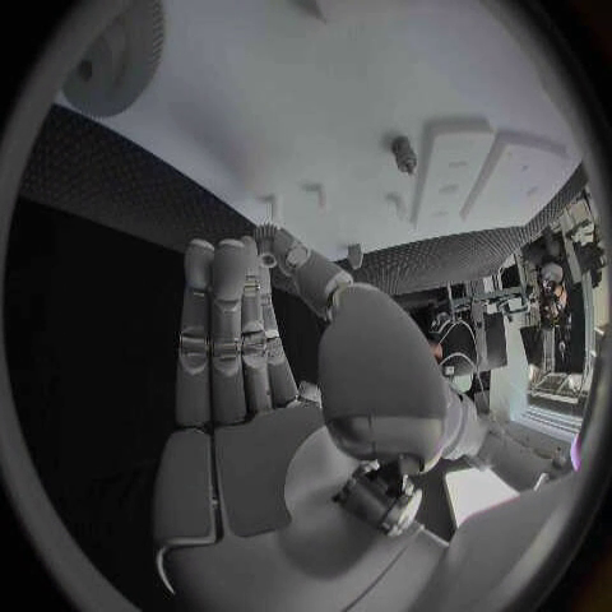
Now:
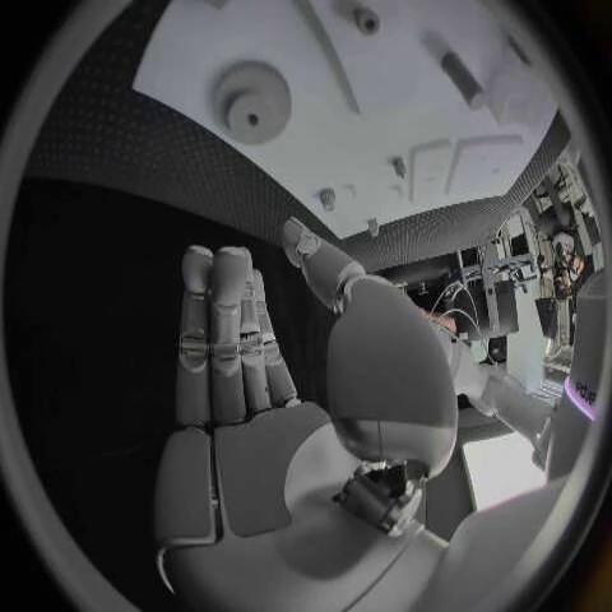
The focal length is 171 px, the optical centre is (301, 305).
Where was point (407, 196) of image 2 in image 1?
[408, 216]
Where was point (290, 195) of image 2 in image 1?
[219, 201]
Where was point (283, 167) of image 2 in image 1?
[189, 150]
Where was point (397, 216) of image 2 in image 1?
[389, 242]
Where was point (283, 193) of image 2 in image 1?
[208, 197]
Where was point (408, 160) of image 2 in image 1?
[421, 142]
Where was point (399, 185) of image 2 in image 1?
[399, 194]
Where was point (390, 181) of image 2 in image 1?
[386, 185]
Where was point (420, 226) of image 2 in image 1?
[416, 257]
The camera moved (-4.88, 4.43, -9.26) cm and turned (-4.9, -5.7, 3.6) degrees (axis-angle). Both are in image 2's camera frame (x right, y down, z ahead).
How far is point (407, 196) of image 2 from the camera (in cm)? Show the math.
Match in image 1: (408, 216)
Lens distortion: too large to triangulate
Depth ≈ 23.0 cm
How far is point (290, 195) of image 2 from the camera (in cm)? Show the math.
Match in image 1: (219, 201)
Lens distortion: too large to triangulate
Depth ≈ 22.4 cm
